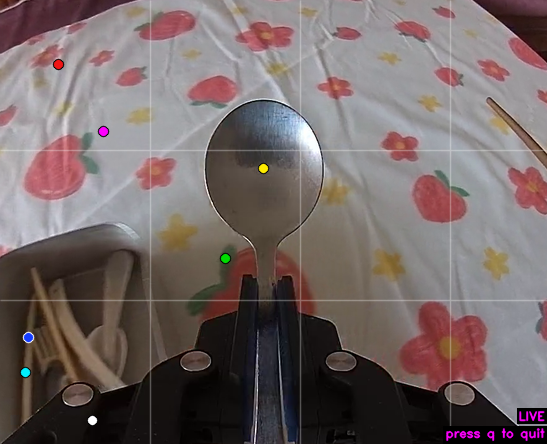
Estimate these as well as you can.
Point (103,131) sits 341mm from the camera.
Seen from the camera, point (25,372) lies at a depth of 204mm.
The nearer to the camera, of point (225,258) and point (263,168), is point (263,168).
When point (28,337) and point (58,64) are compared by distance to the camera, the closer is point (28,337).
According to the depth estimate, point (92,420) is 63mm from the camera.
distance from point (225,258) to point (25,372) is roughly 169mm
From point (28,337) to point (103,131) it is 210mm.
